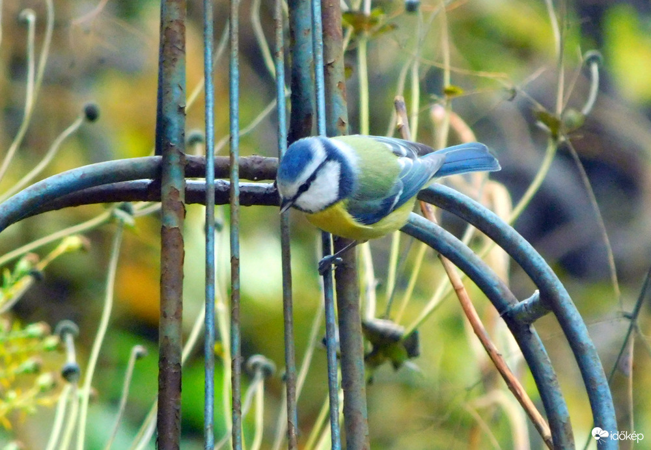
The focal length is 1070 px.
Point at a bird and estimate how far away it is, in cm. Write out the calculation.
Position in the image: (365, 181)
Edges: (279, 195), (496, 160)
Size in the image = √((496 - 279)² + (195 - 160)²) = 220 px
Real size ≈ 10.6 cm
Depth = focal length · real size / size in the image = 1070 · 10.6 / 220 = 51.6 cm
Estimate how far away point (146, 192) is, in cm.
39.5
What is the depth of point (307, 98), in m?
0.41
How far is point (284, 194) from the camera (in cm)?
43.1
